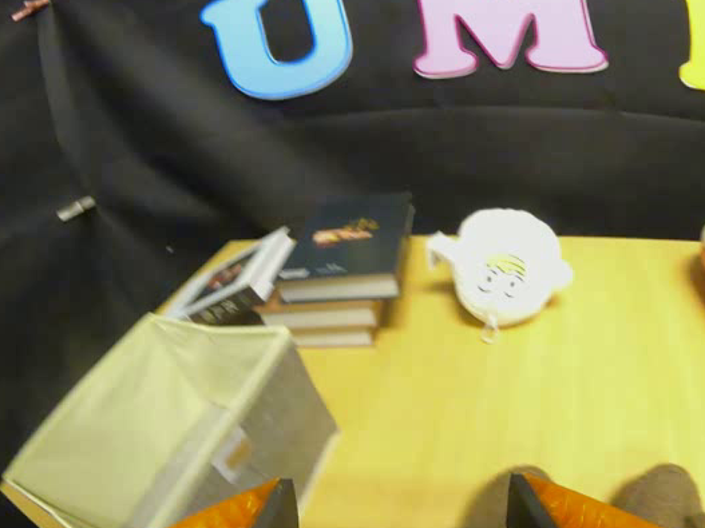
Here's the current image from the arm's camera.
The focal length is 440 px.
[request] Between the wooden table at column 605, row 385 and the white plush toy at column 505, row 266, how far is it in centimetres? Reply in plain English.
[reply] approx 20.5 centimetres
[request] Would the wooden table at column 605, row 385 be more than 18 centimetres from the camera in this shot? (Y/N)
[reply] Y
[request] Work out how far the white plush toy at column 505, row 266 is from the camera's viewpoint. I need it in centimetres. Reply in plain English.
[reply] Roughly 51.7 centimetres from the viewpoint.
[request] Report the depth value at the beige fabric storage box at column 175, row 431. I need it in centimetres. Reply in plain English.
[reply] Its depth is about 48.5 centimetres.
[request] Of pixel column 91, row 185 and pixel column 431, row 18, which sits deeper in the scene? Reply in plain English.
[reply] I'd go with pixel column 91, row 185.
